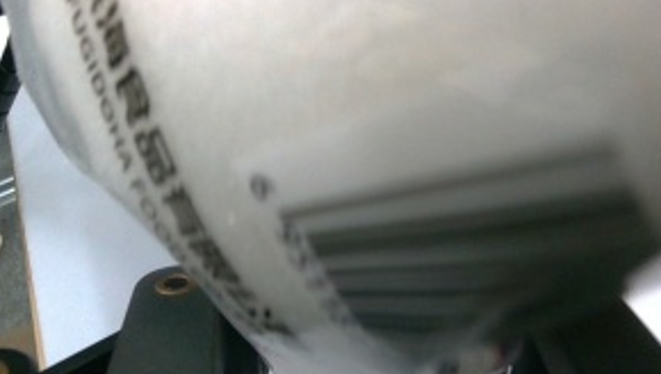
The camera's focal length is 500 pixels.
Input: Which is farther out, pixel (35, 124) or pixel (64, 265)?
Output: pixel (35, 124)
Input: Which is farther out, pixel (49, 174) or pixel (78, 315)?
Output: pixel (49, 174)
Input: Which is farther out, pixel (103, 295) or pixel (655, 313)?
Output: pixel (103, 295)
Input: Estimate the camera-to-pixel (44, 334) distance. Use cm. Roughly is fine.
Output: 18
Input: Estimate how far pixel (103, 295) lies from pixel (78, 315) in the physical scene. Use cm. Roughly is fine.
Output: 1
